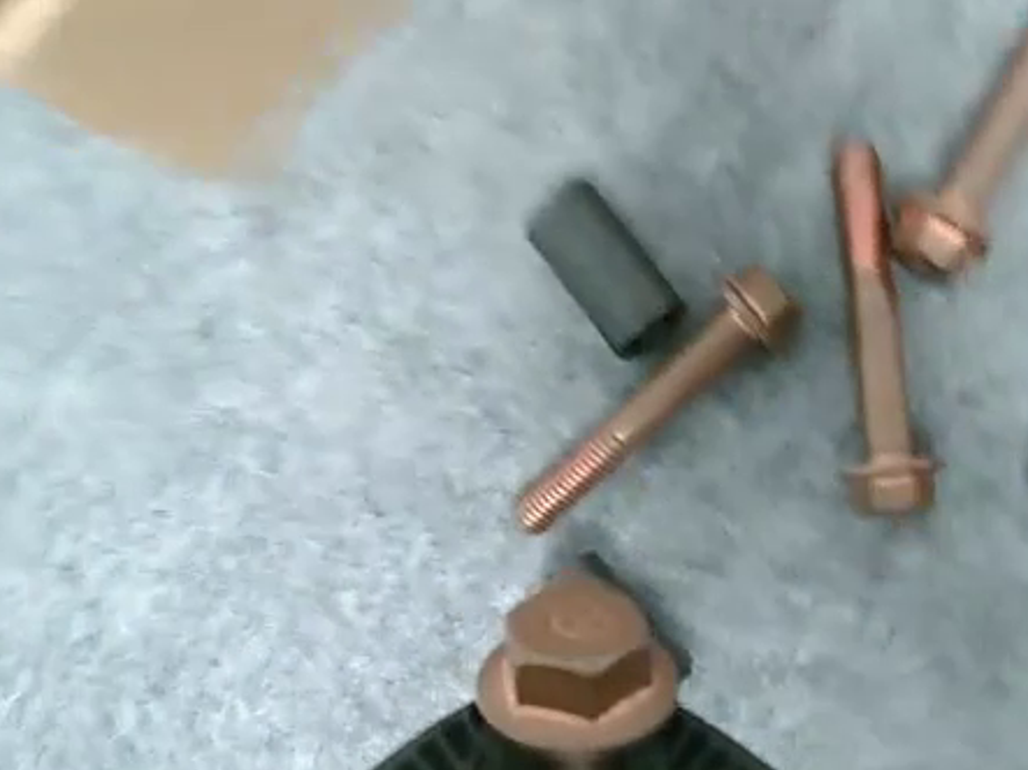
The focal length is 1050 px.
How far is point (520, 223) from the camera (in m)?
0.197
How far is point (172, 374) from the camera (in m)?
0.208
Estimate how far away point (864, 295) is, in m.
0.182
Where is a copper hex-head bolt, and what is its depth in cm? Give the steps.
Pixel: (757, 318)
Opposite edges: (547, 528), (781, 286)
Span in pixels = √((781 - 547)² + (528 - 286)²) = 337 px
True span ≈ 6.0 cm
Depth = focal length × true span / span in pixels = 1050 × 6.0 / 337 = 18.7 cm
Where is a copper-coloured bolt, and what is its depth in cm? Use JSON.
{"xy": [576, 687], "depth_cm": 11.4}
